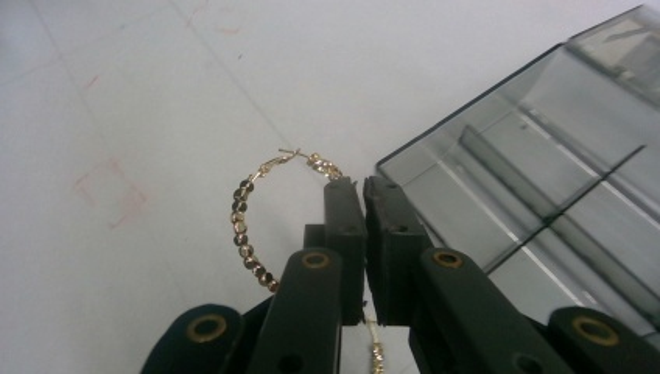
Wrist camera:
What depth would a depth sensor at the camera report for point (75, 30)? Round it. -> ~26 cm.
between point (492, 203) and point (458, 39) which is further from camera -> Point (458, 39).
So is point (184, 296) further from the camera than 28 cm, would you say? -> No.
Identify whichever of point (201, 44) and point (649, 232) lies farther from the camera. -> Point (201, 44).
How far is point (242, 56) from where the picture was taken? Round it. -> ~24 cm.
